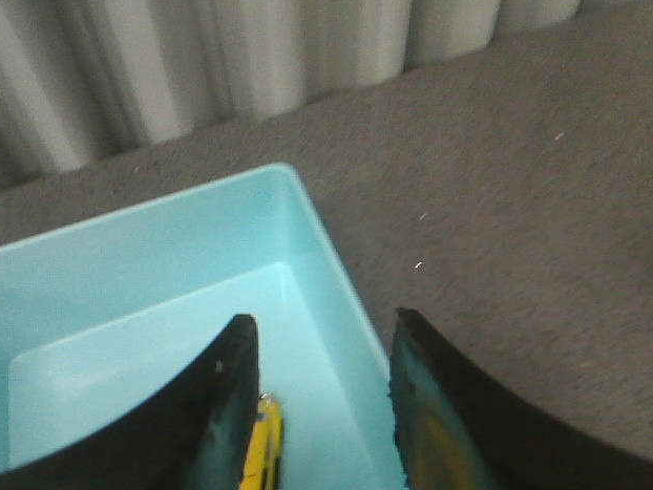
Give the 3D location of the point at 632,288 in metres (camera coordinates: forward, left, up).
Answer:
(0.428, -0.250, -0.035)

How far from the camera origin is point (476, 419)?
0.232ft

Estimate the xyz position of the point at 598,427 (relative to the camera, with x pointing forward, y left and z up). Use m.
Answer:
(0.359, -0.185, -0.124)

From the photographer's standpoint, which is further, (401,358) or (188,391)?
(401,358)

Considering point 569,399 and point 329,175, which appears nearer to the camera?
point 569,399

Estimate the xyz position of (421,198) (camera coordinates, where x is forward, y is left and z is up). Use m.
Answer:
(0.490, -0.090, 0.044)

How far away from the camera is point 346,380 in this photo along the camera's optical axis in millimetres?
339

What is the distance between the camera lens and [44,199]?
1.598ft

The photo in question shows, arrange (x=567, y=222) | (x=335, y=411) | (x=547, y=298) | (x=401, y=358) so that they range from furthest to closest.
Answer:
(x=567, y=222) → (x=547, y=298) → (x=335, y=411) → (x=401, y=358)

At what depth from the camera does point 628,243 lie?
1.499ft

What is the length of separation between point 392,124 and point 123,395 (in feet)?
1.212

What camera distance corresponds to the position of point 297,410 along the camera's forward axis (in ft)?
1.178

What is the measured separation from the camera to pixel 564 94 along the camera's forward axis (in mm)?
586

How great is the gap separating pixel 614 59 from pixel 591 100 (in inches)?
3.73

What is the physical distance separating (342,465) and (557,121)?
0.426 meters

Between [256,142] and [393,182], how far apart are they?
15.0 cm

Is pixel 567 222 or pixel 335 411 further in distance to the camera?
pixel 567 222

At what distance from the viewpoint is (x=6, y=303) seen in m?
0.334

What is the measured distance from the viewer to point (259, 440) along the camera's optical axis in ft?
1.061

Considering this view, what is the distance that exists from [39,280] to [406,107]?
40.4cm

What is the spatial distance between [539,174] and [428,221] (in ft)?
0.428

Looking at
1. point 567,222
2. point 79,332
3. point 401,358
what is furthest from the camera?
point 567,222

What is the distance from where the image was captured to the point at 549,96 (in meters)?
0.586
